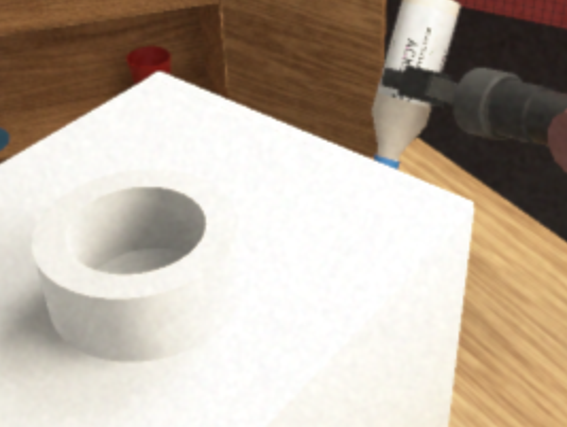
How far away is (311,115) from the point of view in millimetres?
1855

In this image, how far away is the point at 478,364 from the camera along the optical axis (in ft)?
3.23

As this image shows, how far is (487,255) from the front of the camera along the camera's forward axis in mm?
1120

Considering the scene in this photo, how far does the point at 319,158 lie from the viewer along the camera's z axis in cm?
65.3

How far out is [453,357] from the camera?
2.262 feet

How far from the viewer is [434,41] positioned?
0.99m
